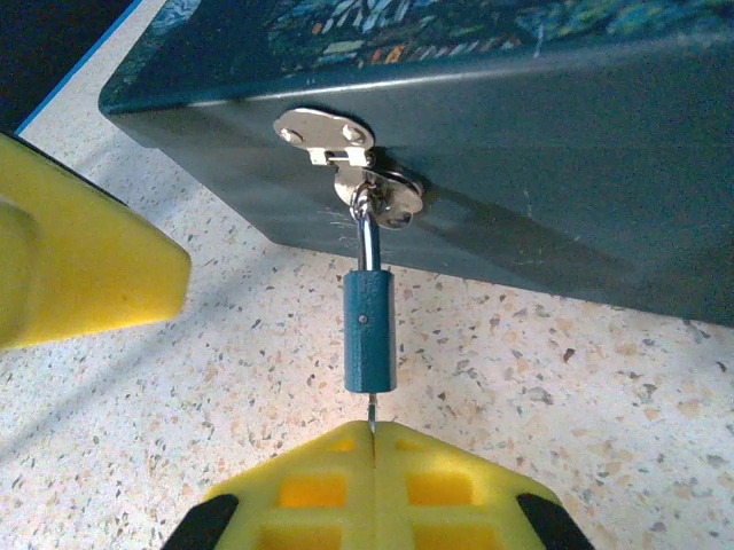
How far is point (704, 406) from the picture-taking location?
0.090 metres

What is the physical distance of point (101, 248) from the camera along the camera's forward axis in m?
0.099

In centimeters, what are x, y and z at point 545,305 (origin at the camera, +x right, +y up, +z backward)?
(4.5, -0.7, -11.5)

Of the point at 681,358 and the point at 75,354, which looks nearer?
the point at 681,358

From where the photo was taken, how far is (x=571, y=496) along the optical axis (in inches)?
3.69

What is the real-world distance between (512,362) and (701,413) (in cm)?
3.9

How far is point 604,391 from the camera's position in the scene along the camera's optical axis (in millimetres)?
100

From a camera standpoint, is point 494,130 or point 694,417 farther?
point 694,417

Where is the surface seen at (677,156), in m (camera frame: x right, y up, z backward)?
(0.042, 0.017, -0.061)

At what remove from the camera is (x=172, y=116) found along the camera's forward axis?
0.344 feet

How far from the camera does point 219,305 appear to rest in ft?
0.581

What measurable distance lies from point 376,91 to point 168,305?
0.237ft

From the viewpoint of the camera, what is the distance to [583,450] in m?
0.097

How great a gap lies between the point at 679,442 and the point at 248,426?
0.115 meters

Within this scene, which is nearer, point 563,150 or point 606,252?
point 563,150

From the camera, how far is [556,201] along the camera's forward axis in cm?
8.0
